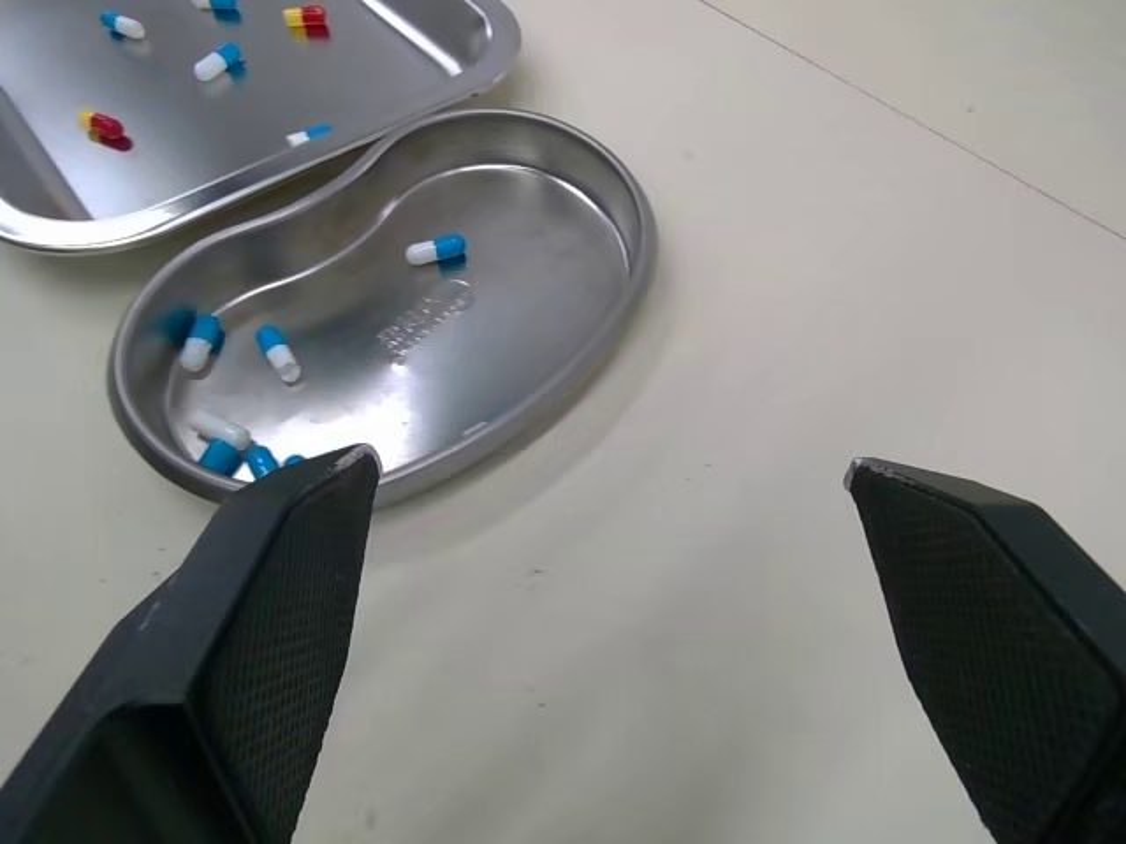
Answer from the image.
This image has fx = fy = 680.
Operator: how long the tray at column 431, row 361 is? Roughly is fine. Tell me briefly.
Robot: I'd say 18 centimeters.
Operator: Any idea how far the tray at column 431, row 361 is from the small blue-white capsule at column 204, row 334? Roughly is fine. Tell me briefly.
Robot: About 7 centimeters, straight-line.
